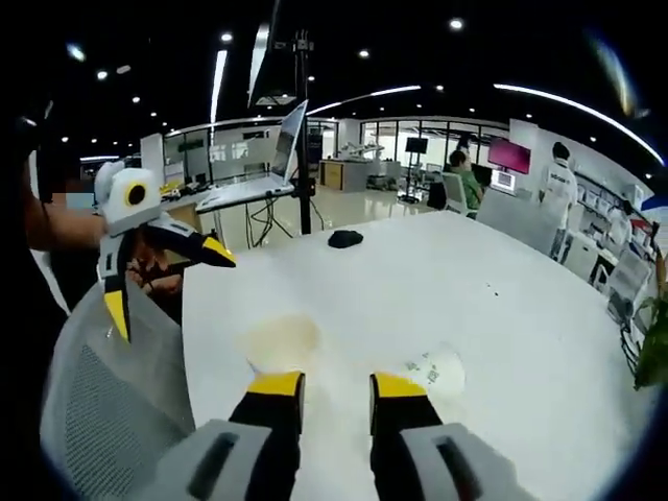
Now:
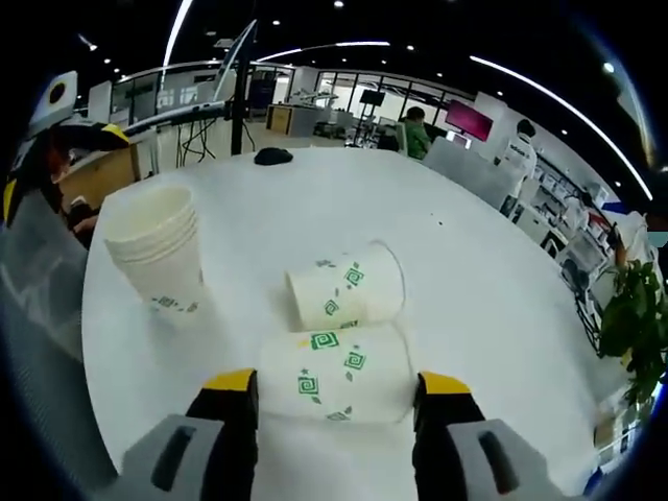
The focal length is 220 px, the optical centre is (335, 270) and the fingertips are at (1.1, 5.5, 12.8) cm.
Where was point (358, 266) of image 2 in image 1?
[427, 350]
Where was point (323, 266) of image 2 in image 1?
[401, 356]
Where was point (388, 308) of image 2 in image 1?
[454, 388]
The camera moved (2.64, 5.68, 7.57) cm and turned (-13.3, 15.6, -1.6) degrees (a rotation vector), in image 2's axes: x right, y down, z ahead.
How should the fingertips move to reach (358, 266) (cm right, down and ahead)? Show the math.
Match in image 1: (427, 350)
Lens distortion: too large to triangulate
Depth by eye ≈ 16.5 cm
Right of the camera = (x - centre x) * depth / focal length = (358 - 335) * 16.5 / 220 = 1.7 cm
Down from the camera = (y - centre y) * depth / focal length = (266 - 270) * 16.5 / 220 = -0.3 cm
From the fingertips = (right, down, depth) - fingertips = (1.7, -0.3, 16.5) - (1.1, 5.5, 12.8) = (0.6, -5.8, 3.7) cm
Would closing now pinch that exact spot? no
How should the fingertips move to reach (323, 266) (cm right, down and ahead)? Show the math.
Match in image 1: (401, 356)
Lens distortion: too large to triangulate
Depth by eye ≈ 16.5 cm
Right of the camera = (x - centre x) * depth / focal length = (323 - 335) * 16.5 / 220 = -0.9 cm
Down from the camera = (y - centre y) * depth / focal length = (266 - 270) * 16.5 / 220 = -0.3 cm
From the fingertips = (right, down, depth) - fingertips = (-0.9, -0.3, 16.5) - (1.1, 5.5, 12.8) = (-2.0, -5.8, 3.7) cm
Would closing now pinch that exact spot? no
